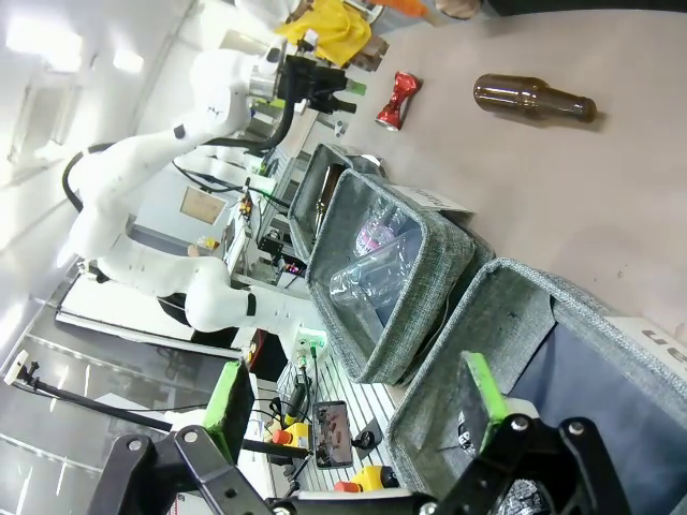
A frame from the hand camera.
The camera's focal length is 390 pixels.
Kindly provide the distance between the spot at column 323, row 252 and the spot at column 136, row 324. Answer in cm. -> 367.8cm.
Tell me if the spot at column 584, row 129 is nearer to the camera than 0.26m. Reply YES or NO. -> NO.
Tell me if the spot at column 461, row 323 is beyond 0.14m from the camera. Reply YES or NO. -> YES.
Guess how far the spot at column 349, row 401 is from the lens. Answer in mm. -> 859mm.
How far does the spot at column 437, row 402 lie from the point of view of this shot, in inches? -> 14.7in.
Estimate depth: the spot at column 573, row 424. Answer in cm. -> 8.9cm.
